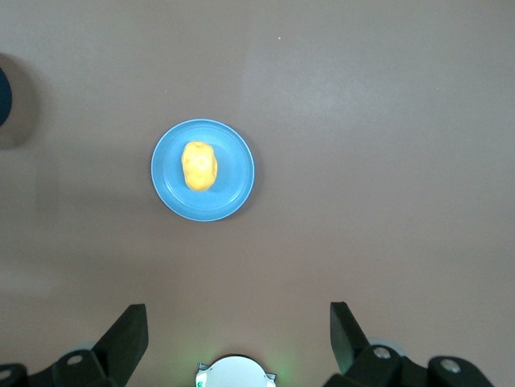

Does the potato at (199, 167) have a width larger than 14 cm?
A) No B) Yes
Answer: A
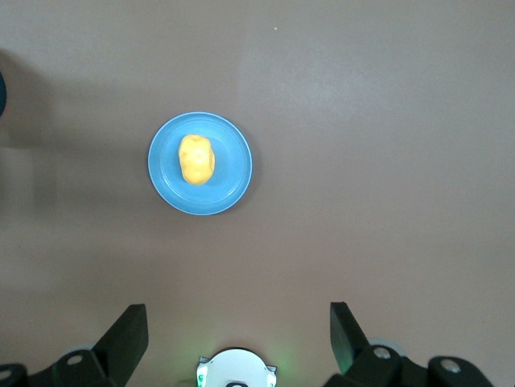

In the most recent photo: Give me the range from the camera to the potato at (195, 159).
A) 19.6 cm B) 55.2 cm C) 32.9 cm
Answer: B
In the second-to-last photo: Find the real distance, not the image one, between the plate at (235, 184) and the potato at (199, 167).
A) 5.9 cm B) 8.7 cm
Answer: B
